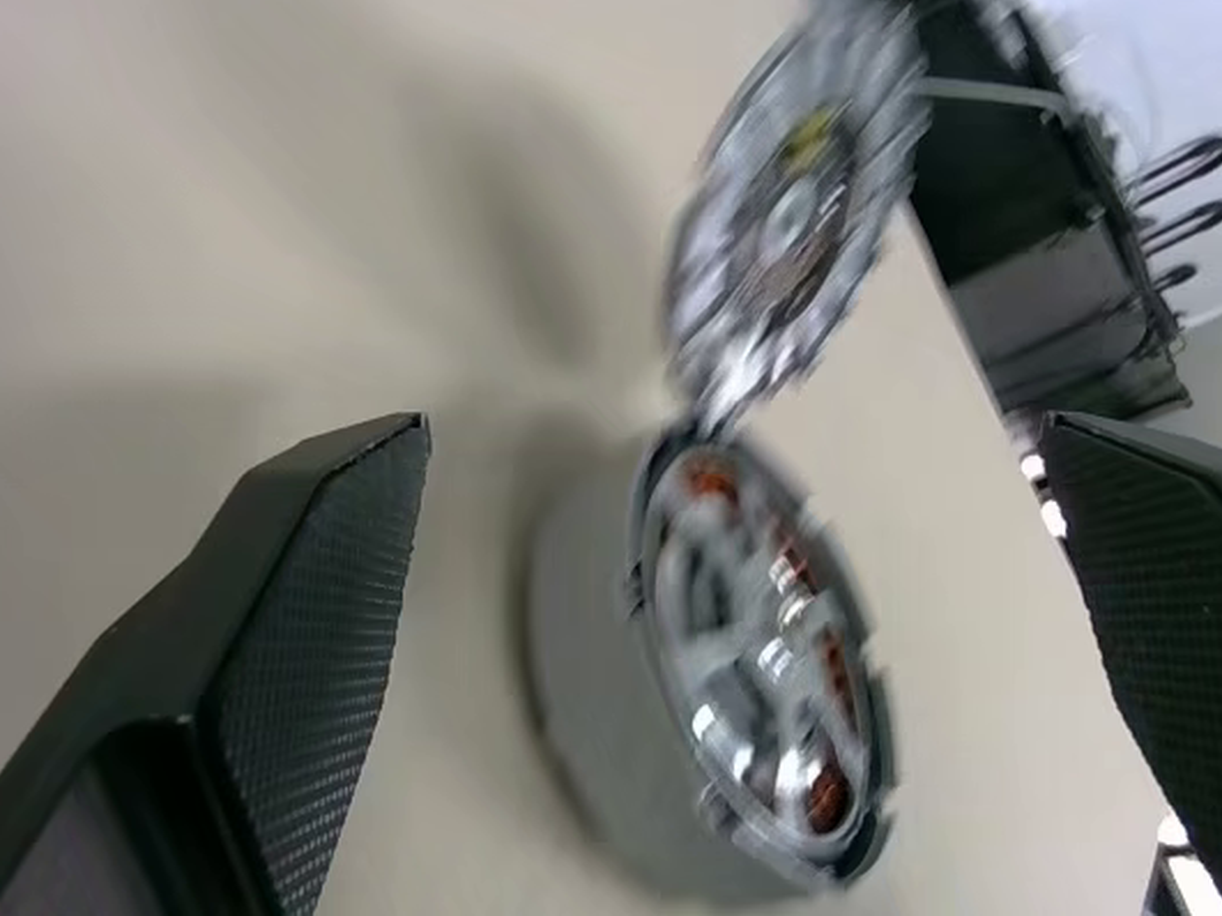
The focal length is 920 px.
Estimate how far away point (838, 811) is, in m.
0.186
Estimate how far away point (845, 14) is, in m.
0.184
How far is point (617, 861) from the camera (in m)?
0.164
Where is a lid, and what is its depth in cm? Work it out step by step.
Location: (806, 162)
Edge pixels: (697, 409), (881, 2)
Size in pixels = sqrt((881 - 697)^2 + (409 - 2)^2) = 447 px
Actual size: about 9.4 cm
Depth = focal length * actual size / size in pixels = 920 * 9.4 / 447 = 19.3 cm
